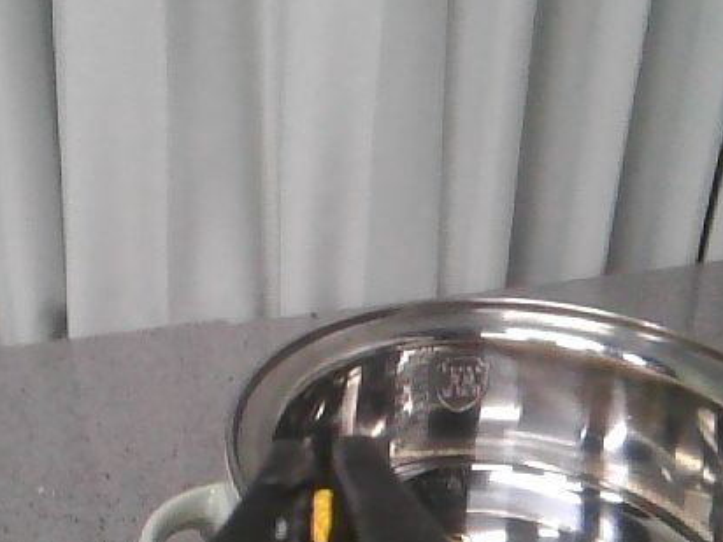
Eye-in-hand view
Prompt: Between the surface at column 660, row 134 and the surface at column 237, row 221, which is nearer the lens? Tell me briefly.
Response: The surface at column 237, row 221 is in front.

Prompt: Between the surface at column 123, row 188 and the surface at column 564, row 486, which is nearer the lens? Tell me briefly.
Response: The surface at column 564, row 486 is in front.

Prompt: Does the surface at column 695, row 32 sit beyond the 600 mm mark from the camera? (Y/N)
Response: Y

